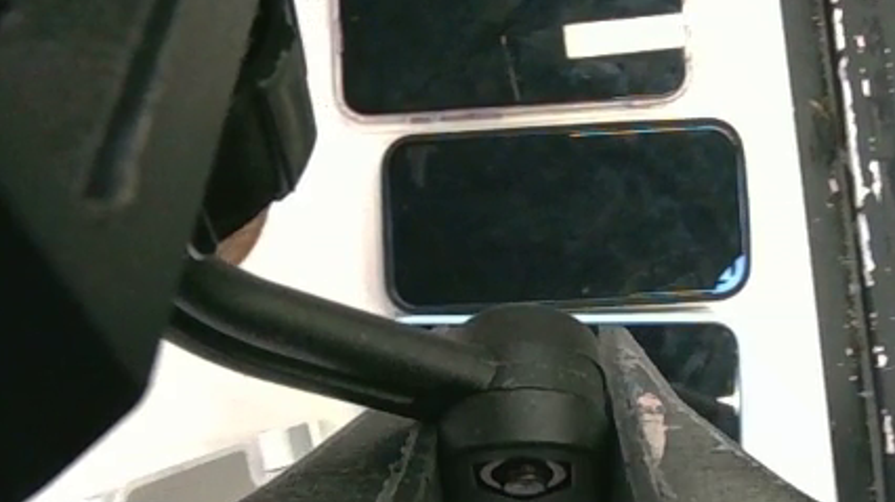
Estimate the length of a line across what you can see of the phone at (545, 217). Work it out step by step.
Actual size: about 14.8 cm
Endpoints: (385, 226), (744, 208)
Size in pixels = sqrt((744 - 385)^2 + (226 - 208)^2) = 359 px
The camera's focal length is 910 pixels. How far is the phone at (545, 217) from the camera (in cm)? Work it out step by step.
Distance from the camera = focal length * actual size / size in pixels = 910 * 14.8 / 359 = 37.5 cm
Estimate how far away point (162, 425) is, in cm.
38.9
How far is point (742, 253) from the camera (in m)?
0.37
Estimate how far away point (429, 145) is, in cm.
38.0
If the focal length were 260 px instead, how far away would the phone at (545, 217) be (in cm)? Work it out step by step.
Distance from the camera = focal length * actual size / size in pixels = 260 * 14.8 / 359 = 10.7 cm
